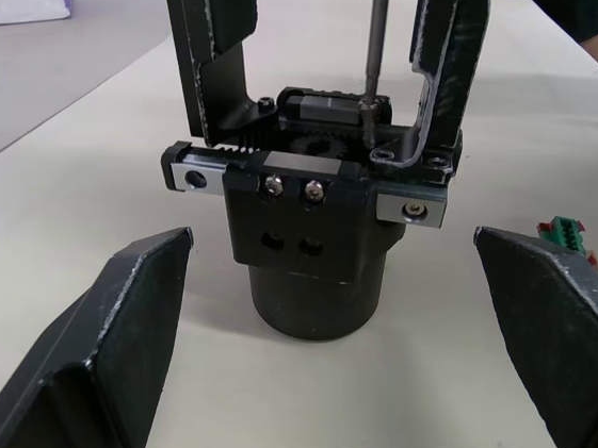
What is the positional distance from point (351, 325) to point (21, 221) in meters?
0.156

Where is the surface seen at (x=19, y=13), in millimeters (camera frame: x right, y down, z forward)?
(-293, -221, 430)

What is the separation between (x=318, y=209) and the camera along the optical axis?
95mm

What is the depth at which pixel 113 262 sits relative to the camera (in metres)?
0.077

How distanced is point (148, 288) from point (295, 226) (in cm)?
3.7

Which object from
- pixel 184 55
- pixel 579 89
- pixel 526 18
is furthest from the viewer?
pixel 526 18

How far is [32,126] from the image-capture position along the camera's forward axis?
0.879 feet

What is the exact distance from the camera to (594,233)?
0.175 metres

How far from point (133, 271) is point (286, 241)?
4.0 cm

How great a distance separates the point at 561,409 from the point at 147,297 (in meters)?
0.073

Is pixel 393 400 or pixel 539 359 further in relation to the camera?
pixel 393 400

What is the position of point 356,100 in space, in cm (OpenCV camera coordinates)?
(1.7, -3.7, 12.4)

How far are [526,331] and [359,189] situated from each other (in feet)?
0.142

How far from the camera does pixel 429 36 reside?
0.257 feet

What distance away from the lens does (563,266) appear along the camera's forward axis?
0.237ft

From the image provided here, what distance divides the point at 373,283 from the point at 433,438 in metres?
0.045

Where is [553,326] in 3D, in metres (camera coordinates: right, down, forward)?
(0.044, 0.018, 0.071)

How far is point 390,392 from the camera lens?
0.124 meters

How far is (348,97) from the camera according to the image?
4.95 inches

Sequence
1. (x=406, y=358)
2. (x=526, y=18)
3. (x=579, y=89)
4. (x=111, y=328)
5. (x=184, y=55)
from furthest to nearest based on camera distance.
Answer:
1. (x=526, y=18)
2. (x=579, y=89)
3. (x=406, y=358)
4. (x=184, y=55)
5. (x=111, y=328)

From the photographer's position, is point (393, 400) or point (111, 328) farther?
point (393, 400)

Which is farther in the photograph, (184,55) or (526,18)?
(526,18)

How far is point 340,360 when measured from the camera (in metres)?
0.132
